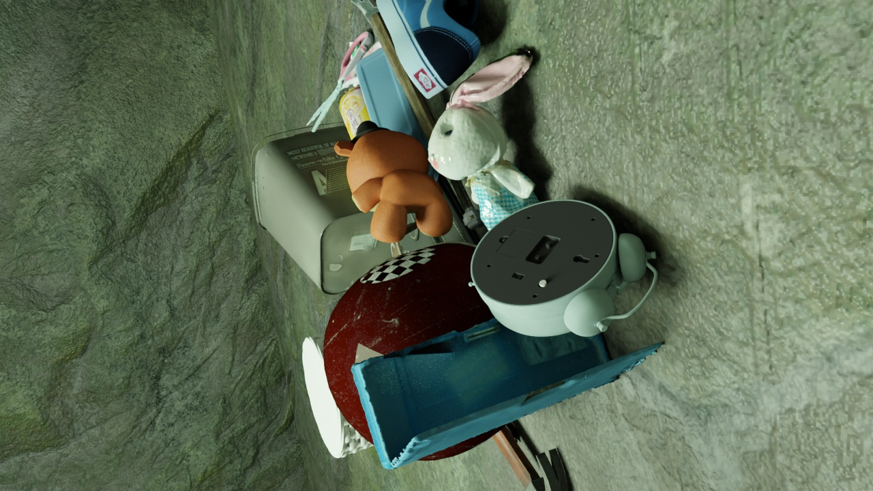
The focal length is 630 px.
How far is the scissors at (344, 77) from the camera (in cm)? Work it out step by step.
Edges: (371, 32), (315, 132)
Physical size across the view: about 16.6 cm
Size in pixels = sqrt((371 - 315)^2 + (132 - 32)^2) = 115 px
Depth = focal length * physical size / size in pixels = 630 * 16.6 / 115 = 90.9 cm
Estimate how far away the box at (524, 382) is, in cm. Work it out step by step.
Edges: (373, 440), (662, 344)
Physical size across the view: about 24.8 cm
Size in pixels = sqrt((662 - 373)^2 + (440 - 344)^2) = 305 px
Depth = focal length * physical size / size in pixels = 630 * 24.8 / 305 = 51.2 cm
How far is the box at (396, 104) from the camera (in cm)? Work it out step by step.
Edges: (375, 51), (425, 149)
Physical size across the view: about 14.7 cm
Size in pixels = sqrt((425 - 375)^2 + (149 - 51)^2) = 110 px
Depth = focal length * physical size / size in pixels = 630 * 14.7 / 110 = 84.2 cm
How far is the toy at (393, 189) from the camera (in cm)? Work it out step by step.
Edges: (361, 122), (407, 231)
Physical size across the view: about 13.7 cm
Size in pixels = sqrt((407 - 361)^2 + (231 - 122)^2) = 118 px
Depth = focal length * physical size / size in pixels = 630 * 13.7 / 118 = 73.1 cm
